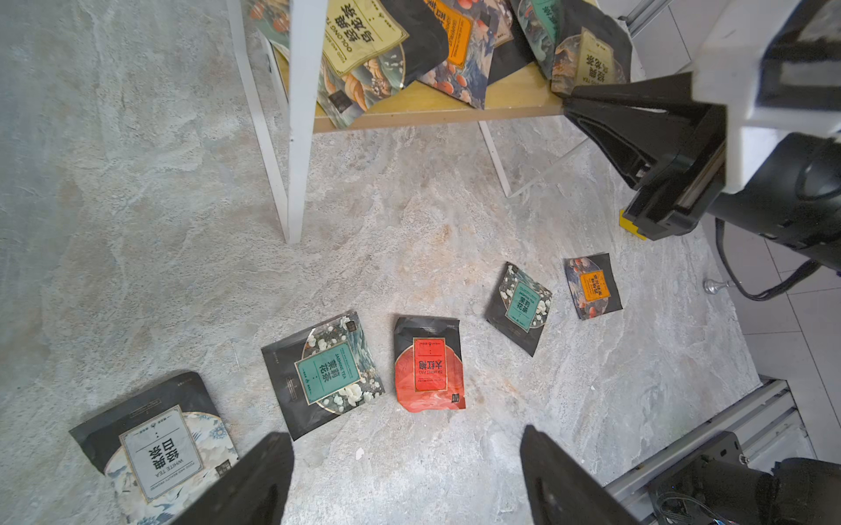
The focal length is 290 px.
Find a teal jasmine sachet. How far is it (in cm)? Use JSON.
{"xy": [325, 372], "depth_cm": 26.4}
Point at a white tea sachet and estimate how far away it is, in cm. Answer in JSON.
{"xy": [159, 449], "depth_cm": 21.7}
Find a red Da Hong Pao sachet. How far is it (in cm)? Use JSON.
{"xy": [430, 364], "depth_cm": 29.9}
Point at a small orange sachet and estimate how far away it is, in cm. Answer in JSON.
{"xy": [592, 286], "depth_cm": 40.9}
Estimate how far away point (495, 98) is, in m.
0.186
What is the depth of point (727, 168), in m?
0.168
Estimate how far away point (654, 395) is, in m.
0.409
